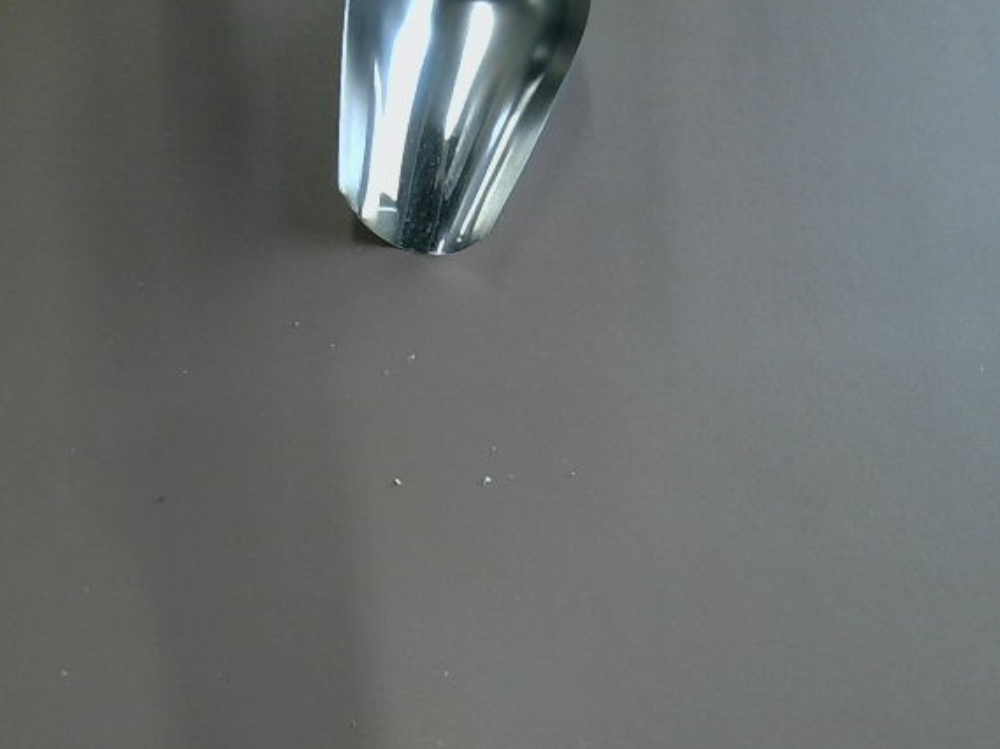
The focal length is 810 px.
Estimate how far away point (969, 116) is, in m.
0.35
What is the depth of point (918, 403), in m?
0.35
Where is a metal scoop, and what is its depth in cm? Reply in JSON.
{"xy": [449, 113], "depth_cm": 33.6}
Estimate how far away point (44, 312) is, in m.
0.36
